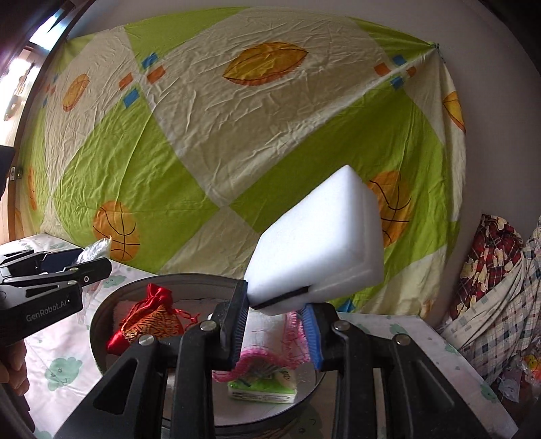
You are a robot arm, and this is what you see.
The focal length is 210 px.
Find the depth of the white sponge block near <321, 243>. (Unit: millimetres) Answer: 84
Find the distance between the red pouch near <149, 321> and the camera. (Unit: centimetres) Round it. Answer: 17
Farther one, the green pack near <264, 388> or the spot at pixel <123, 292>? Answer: spot at pixel <123, 292>
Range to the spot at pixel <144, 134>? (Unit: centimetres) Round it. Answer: 31
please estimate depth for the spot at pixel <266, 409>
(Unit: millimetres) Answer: 152
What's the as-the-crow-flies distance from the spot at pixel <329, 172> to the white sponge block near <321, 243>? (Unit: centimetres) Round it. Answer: 31
